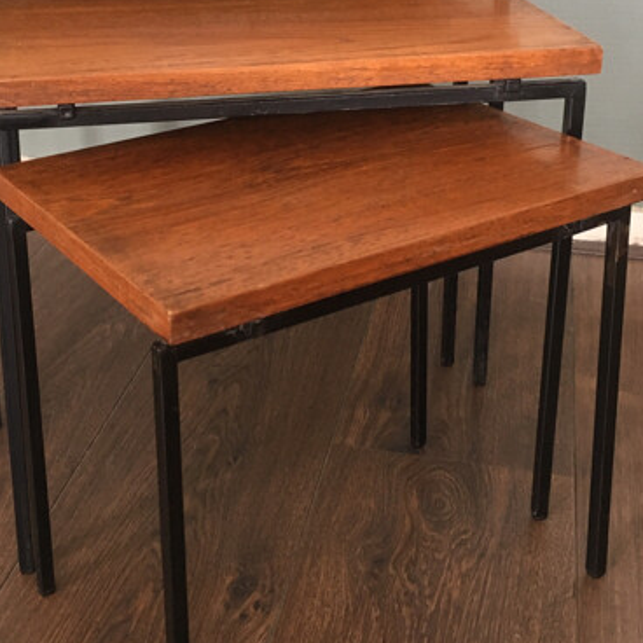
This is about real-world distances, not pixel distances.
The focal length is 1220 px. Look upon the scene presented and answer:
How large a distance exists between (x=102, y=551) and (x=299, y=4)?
65cm

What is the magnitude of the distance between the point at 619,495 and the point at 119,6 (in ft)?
2.68

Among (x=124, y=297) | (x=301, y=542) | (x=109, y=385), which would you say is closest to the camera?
(x=124, y=297)

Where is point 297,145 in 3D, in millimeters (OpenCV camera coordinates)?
(-23, -175, 1204)

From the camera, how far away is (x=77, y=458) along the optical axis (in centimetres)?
154

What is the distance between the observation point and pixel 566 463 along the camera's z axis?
1551 millimetres

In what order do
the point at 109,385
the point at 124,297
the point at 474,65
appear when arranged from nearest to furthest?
the point at 124,297, the point at 474,65, the point at 109,385

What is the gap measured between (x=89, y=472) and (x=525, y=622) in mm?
548

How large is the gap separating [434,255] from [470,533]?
19.2 inches

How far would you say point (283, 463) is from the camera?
1.53 m

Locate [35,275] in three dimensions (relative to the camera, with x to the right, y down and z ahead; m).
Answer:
(-0.48, -0.08, 2.01)

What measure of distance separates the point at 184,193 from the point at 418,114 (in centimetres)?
34

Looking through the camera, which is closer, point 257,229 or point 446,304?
point 257,229

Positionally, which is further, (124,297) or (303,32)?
(303,32)

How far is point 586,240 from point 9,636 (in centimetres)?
125

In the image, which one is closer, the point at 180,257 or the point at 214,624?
the point at 180,257

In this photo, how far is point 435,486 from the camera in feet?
4.89

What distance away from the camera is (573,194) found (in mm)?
1118

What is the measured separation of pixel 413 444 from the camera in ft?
5.13

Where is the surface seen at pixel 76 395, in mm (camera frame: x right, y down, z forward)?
(-335, 101, 1664)

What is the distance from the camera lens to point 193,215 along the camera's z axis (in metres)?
1.04

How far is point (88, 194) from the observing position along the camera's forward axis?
1089 mm

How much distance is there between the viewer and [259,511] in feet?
4.73
